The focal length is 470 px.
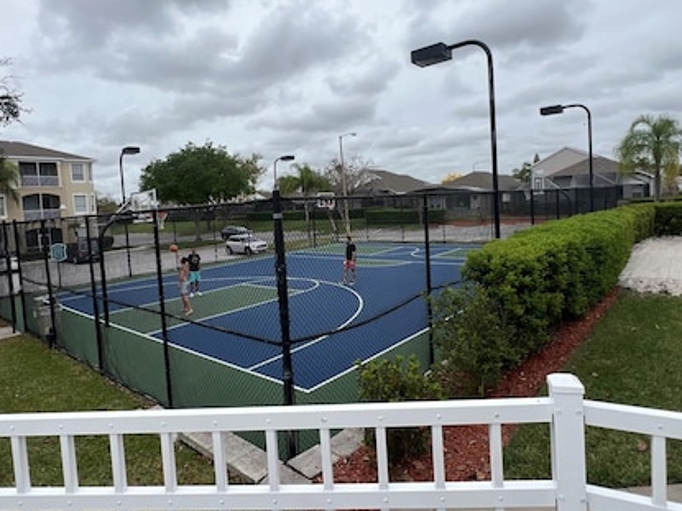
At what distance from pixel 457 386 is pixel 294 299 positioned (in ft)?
24.7

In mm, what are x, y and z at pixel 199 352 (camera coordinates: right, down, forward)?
(-2965, 2003, 9936)

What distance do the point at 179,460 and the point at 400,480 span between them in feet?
6.92

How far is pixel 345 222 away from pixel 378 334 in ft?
15.9

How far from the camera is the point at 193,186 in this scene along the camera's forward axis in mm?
39307

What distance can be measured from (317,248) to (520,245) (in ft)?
8.55

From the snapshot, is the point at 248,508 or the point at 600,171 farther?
the point at 600,171

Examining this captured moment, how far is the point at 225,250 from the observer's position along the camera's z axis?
6568mm

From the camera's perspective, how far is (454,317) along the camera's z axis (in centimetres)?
527

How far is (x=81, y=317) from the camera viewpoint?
41.0 feet

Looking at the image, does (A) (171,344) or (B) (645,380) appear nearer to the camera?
(B) (645,380)

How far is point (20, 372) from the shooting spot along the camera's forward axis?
8.07m

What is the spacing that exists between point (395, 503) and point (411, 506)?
63mm

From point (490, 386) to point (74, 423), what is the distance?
4.44 metres

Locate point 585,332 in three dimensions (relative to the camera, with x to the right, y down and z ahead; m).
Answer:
(3.77, 1.17, 7.46)

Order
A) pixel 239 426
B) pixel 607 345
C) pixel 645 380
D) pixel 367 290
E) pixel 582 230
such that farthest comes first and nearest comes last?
pixel 367 290, pixel 582 230, pixel 607 345, pixel 645 380, pixel 239 426

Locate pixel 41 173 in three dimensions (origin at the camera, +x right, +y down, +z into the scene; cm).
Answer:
(-2660, -735, 4095)

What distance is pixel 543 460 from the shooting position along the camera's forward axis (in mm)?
4036

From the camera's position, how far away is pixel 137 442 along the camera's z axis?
485 centimetres

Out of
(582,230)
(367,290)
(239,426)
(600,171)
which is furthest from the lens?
(600,171)

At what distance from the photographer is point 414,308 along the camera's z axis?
1259 centimetres

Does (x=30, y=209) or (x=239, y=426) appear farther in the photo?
(x=30, y=209)

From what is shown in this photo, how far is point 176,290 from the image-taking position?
17.5m
